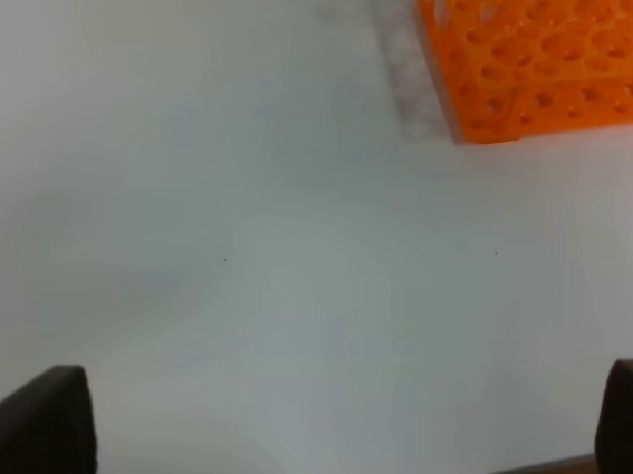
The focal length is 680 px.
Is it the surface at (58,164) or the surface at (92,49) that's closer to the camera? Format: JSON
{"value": "surface at (58,164)"}
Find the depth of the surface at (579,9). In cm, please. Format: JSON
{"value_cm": 46.2}
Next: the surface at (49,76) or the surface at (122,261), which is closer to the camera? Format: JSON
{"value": "surface at (122,261)"}
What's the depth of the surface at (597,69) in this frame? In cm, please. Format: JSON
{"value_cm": 43.8}
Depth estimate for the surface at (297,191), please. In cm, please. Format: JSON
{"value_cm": 42.0}
